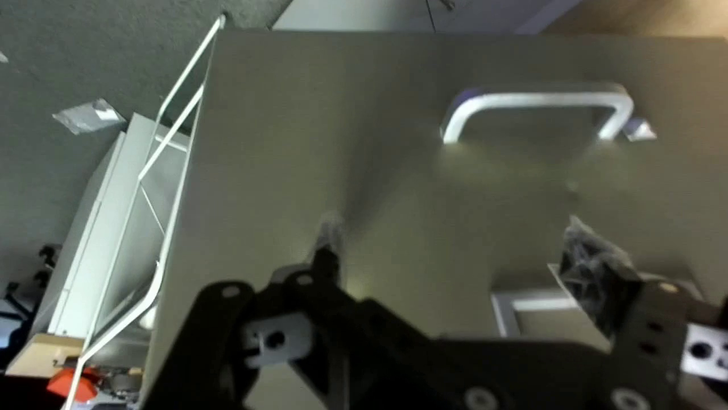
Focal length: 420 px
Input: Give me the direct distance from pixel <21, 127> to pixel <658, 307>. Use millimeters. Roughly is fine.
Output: 2126
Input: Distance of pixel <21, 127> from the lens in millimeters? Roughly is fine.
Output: 1640
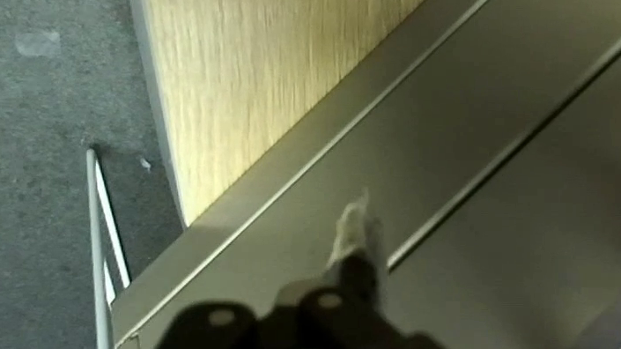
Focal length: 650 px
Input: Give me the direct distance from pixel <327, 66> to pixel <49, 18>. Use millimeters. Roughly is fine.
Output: 957
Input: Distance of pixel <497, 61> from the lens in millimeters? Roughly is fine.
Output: 238
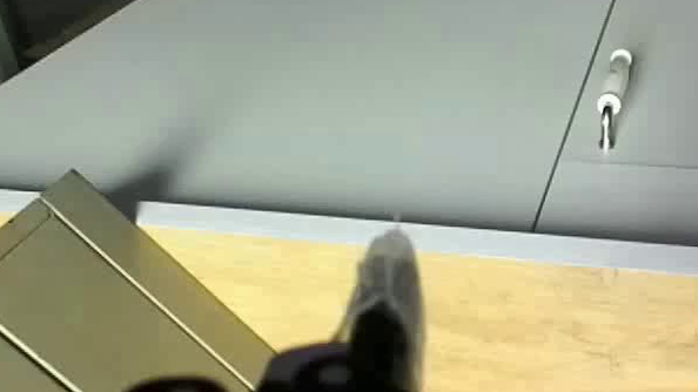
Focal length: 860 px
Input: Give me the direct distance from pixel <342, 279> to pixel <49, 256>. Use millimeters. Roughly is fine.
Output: 194
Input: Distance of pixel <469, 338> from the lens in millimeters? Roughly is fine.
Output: 580
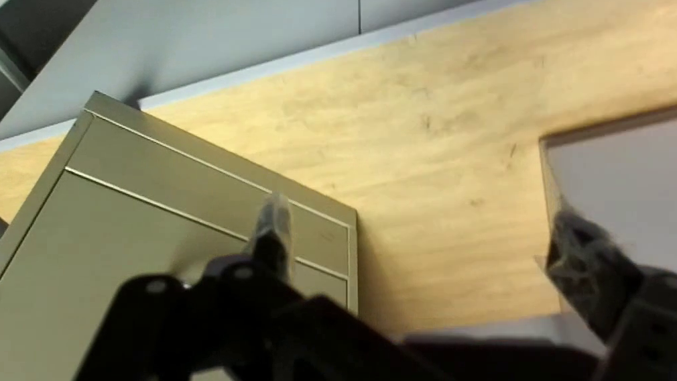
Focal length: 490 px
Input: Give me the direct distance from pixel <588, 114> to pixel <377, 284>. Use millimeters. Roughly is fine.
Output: 421
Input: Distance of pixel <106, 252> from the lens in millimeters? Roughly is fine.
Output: 498
